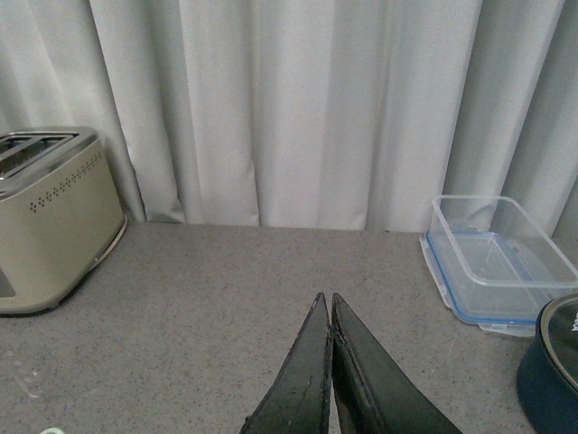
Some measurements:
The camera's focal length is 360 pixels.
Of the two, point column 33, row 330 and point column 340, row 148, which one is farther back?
point column 340, row 148
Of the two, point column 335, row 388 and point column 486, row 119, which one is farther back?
point column 486, row 119
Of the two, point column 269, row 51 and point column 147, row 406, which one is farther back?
point column 269, row 51
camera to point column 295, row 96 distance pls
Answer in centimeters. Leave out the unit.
53.0
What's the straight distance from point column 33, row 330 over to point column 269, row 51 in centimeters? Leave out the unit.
48.9
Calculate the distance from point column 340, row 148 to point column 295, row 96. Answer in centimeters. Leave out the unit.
10.6
